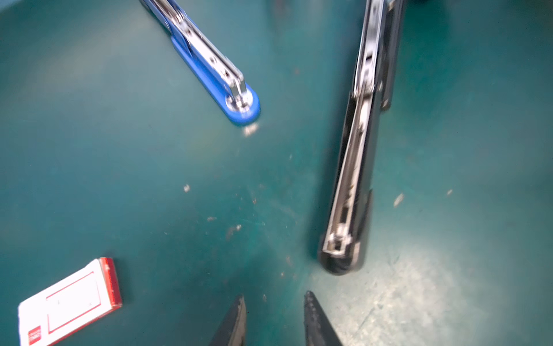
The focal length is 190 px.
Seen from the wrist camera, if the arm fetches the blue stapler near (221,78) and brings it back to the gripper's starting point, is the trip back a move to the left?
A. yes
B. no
B

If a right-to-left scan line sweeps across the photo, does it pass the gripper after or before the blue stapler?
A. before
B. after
A

